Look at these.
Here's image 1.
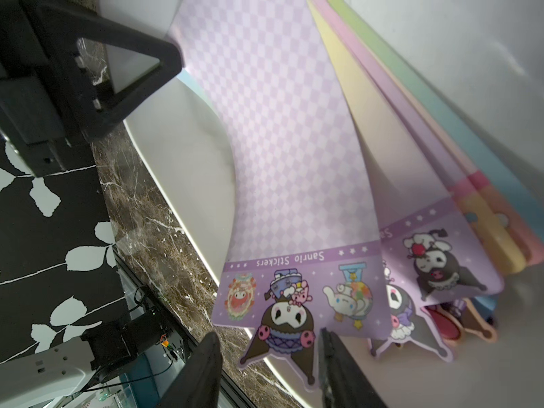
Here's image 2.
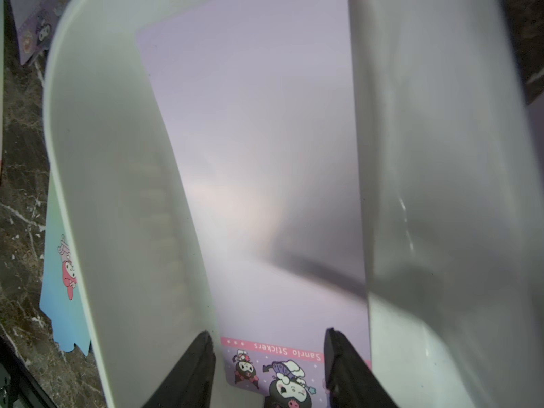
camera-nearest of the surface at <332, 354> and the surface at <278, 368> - the surface at <332, 354>
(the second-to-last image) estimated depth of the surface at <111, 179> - 0.49 m
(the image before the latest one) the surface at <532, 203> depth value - 0.09 m
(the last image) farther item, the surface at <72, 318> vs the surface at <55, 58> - the surface at <72, 318>
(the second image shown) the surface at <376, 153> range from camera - 0.11 m
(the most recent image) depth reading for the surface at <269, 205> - 0.12 m
